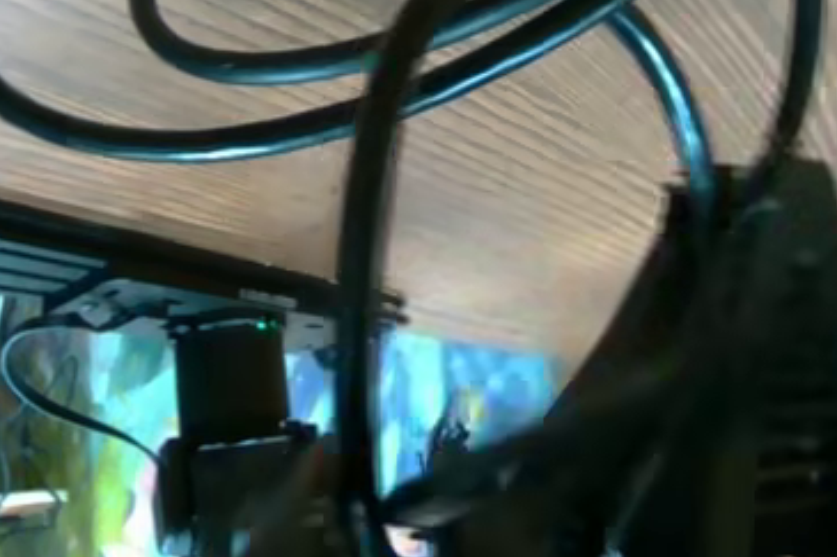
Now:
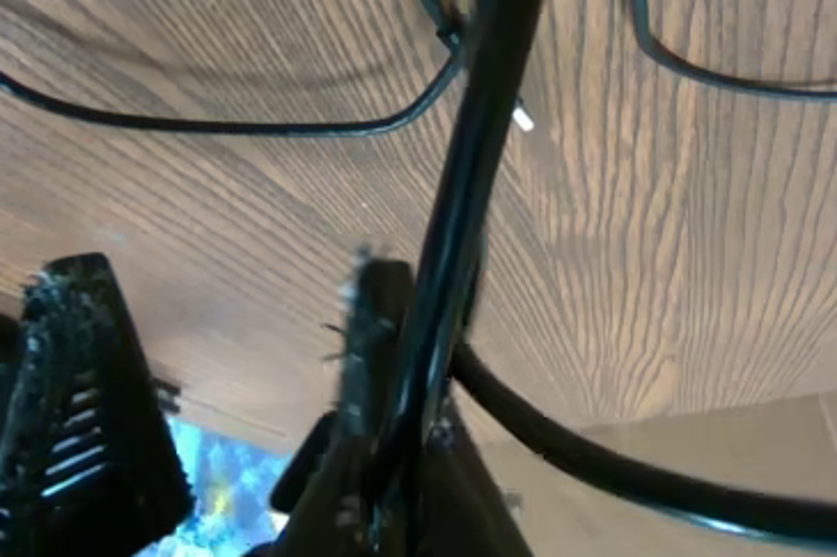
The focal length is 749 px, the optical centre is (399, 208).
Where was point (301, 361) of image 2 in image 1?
[521, 245]
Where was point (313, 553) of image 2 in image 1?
on the gripper
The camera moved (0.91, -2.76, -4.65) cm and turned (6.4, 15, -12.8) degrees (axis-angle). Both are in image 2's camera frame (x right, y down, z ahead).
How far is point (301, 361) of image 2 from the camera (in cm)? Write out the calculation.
Match in image 1: (521, 245)
Lens distortion: small
Corrected for the turn = (521, 245) rotated by (-6.4, -15, 12.8) degrees = (305, 333)
Shift in y = 333 - 361 = -28 px
Pixels from centre = 333 - 208 = 125 px
Depth = (focal length × move down - pixels from centre × move ahead) / shift = (749 × (-2.76) - 125 × (-4.65)) / (-28) = (-2067.24 - (-581.25)) / (-28) = -1485.99 / (-28) = 53.1 cm
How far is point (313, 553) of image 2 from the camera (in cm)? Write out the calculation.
Match in image 1: it moves with the camera, so can't triangulate
Depth by eye ≈ 6.3 cm
